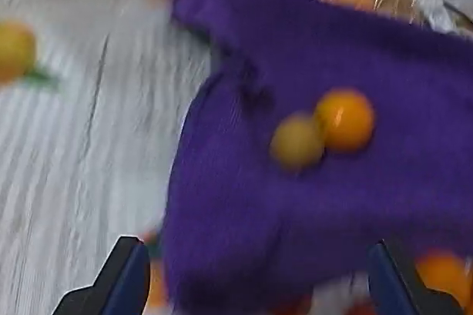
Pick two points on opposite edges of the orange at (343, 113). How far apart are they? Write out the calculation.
True size ≈ 3.5 cm
Edge pixels: (335, 89), (357, 149)
Size in pixels = √((357 − 335)² + (149 − 89)²) = 64 px
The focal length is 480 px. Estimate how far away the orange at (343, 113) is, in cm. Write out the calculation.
Distance from the camera = focal length × true size ÷ size in pixels = 480 × 3.5 ÷ 64 = 26.2 cm
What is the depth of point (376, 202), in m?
0.193
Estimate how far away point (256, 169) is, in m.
0.188
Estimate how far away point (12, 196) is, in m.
0.182
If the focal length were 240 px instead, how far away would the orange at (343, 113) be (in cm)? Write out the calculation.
Distance from the camera = focal length × true size ÷ size in pixels = 240 × 3.5 ÷ 64 = 13.1 cm
